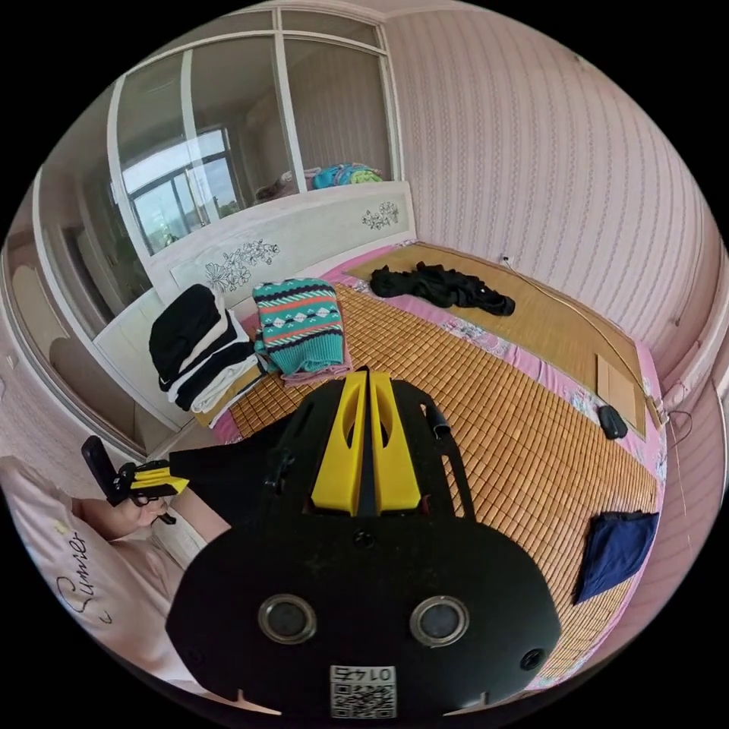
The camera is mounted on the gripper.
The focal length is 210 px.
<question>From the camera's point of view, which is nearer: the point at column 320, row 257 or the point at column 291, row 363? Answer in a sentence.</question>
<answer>Looking at the point at column 320, row 257 and the point at column 291, row 363, what sits nearer the lens is the point at column 291, row 363.</answer>
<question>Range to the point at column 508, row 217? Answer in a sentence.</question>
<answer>From the viewpoint of this photo, the point at column 508, row 217 is 1157 millimetres away.</answer>
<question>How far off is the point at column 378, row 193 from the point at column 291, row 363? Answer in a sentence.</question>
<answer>The estimated distance from the point at column 378, row 193 to the point at column 291, row 363 is 1537 millimetres.</answer>
